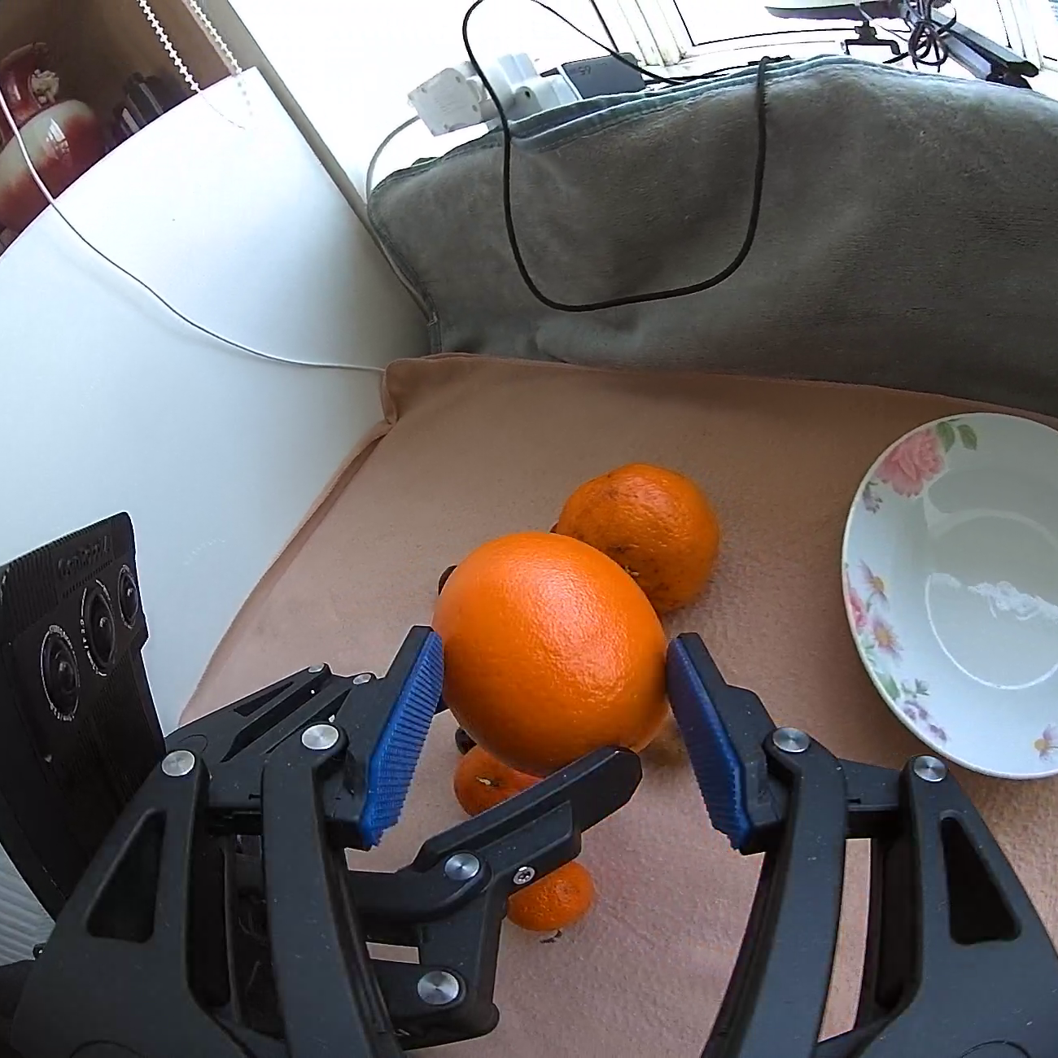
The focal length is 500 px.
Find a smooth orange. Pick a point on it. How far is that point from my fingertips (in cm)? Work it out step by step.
Where the fingertips would meet: at (553, 651), depth ≈ 12.9 cm
Smooth orange: at (648, 516), depth ≈ 20.3 cm
Forward = object depth - fingertip depth = 20.3 - 12.9 = 7.4 cm
Right of the fingertips ≈ 3.9 cm
Down from the fingertips ≈ -3.5 cm
Distance = √(forward² + right² + down²) = √(7.4² + 3.9² + (-3.5)²) = 9.1 cm
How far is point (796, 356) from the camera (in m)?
0.248
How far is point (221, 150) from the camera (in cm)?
26.1
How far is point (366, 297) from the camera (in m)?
0.413
